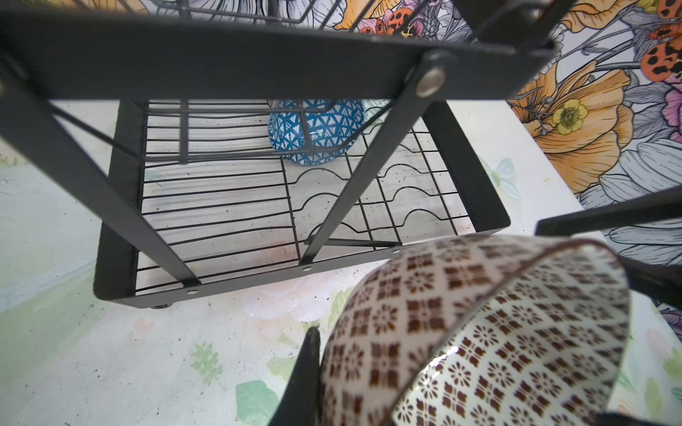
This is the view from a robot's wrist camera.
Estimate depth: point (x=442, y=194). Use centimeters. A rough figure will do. 37 centimeters.
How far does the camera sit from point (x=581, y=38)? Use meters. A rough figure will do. 0.47 meters.
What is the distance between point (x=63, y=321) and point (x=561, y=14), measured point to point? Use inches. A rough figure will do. 14 inches.
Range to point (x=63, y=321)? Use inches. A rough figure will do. 8 inches.
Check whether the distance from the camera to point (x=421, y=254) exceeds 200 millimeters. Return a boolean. False
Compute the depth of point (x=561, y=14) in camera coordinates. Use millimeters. 65 millimeters.
